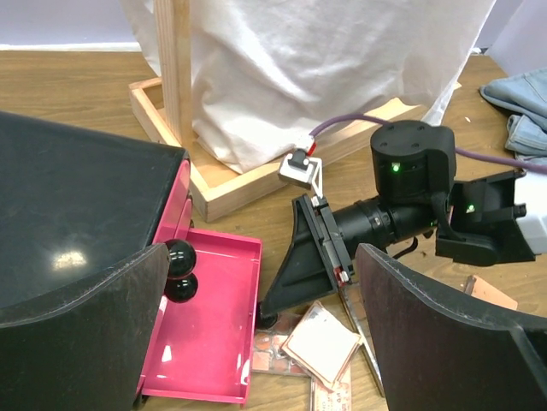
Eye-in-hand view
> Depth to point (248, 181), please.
Approximately 16.9 inches
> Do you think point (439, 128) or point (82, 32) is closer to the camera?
Point (439, 128)
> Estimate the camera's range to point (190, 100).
Approximately 15.5 inches
